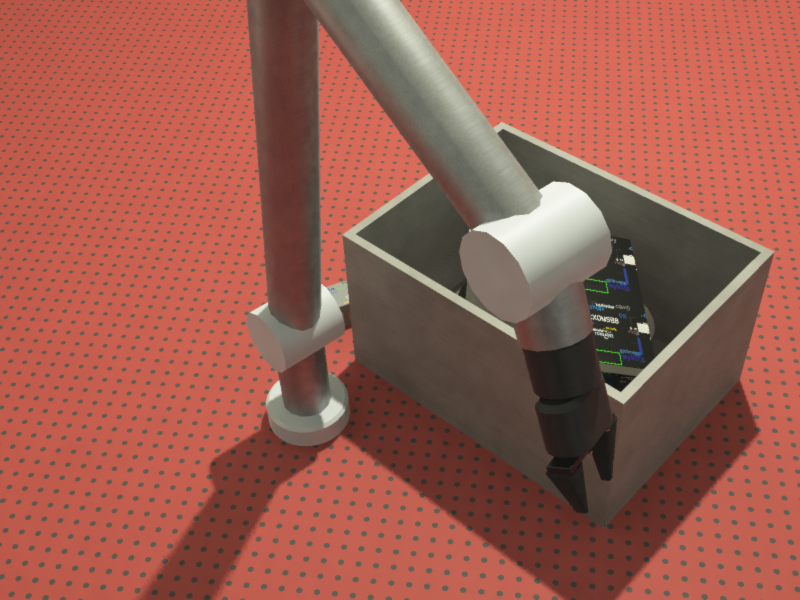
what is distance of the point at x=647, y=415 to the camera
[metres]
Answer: 1.16m
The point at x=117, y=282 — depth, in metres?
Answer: 1.56m
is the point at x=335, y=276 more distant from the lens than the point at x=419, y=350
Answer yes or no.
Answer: Yes
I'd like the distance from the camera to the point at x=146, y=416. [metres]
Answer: 1.38m
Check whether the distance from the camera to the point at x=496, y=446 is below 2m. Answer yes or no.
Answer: Yes
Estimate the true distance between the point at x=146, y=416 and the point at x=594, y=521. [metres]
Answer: 0.58m
